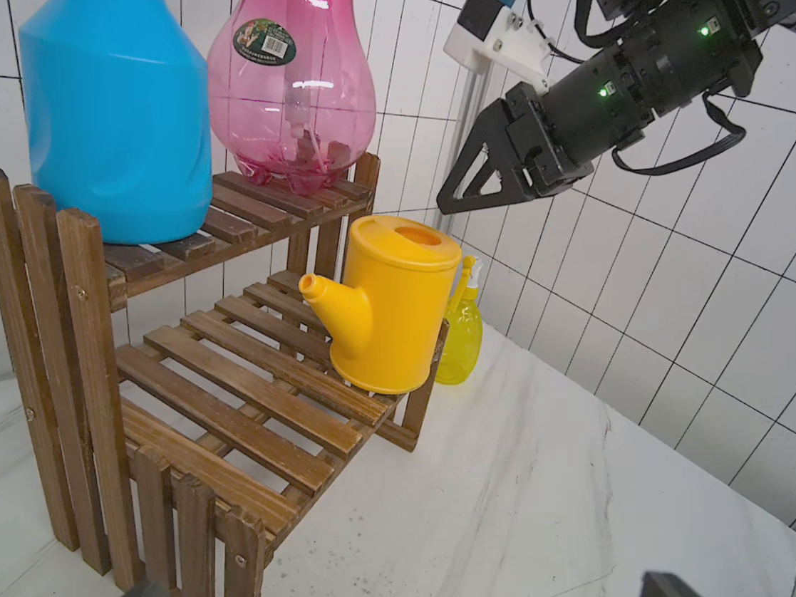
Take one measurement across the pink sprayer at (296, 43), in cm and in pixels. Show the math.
Actual span ≈ 10.9 cm
Endpoints: (211, 48), (360, 41)
Apparent span = √((360 - 211)² + (48 - 41)²) = 149 px
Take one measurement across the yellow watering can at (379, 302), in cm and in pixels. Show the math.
Actual span ≈ 12.0 cm
Endpoints: (300, 279), (441, 320)
Apparent span = √((441 - 300)² + (320 - 279)²) = 147 px
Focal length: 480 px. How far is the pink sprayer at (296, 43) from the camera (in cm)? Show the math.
Distance from the camera = focal length · actual span / apparent span = 480 · 10.9 / 149 = 35.1 cm
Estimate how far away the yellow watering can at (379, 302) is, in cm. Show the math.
Distance from the camera = focal length · actual span / apparent span = 480 · 12.0 / 147 = 39.2 cm
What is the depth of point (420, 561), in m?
0.451
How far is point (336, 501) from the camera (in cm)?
48.4
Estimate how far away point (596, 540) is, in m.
0.521
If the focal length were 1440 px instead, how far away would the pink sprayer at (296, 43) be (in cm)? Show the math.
Distance from the camera = focal length · actual span / apparent span = 1440 · 10.9 / 149 = 105.3 cm
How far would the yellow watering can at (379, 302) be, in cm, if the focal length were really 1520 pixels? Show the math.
Distance from the camera = focal length · actual span / apparent span = 1520 · 12.0 / 147 = 124.1 cm
